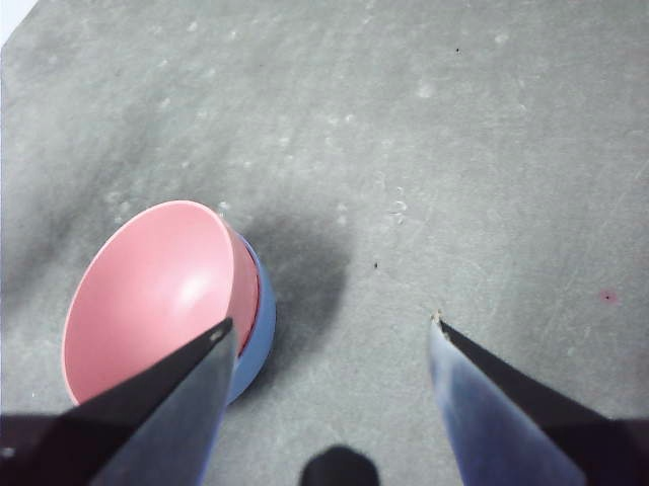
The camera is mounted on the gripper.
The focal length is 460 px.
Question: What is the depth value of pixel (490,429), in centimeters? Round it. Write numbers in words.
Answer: Nine centimetres

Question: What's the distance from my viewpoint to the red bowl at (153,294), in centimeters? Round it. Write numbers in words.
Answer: Thirty-six centimetres

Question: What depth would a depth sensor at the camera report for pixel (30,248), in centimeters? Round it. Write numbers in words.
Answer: Fifty-one centimetres

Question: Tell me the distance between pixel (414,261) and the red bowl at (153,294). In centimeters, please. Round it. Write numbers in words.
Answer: Twenty-one centimetres

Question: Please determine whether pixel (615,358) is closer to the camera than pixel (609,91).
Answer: Yes

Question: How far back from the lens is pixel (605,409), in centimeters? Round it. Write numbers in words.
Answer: Twenty-seven centimetres

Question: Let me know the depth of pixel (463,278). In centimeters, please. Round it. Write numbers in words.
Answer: Thirty-four centimetres

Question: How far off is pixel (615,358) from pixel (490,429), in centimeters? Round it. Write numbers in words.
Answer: Twenty-four centimetres

